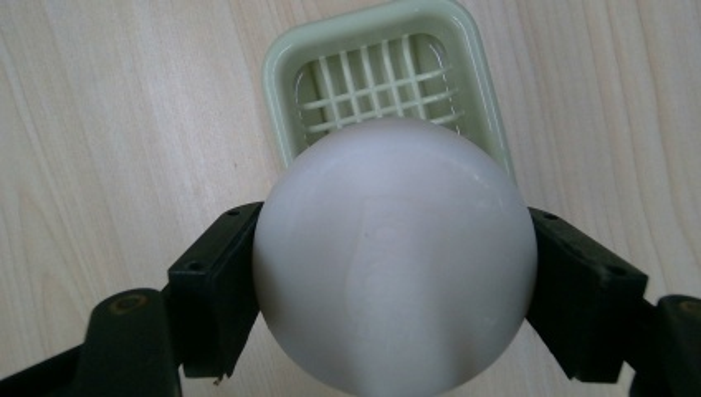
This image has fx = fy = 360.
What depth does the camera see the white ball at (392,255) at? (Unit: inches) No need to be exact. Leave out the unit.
3
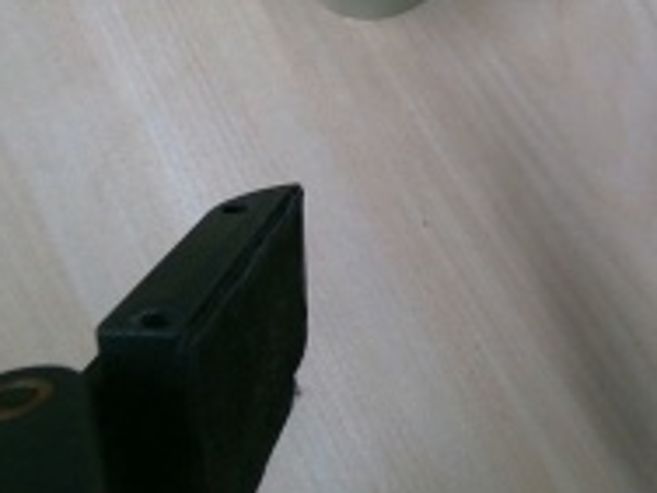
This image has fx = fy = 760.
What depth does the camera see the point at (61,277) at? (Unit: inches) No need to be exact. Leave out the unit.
8
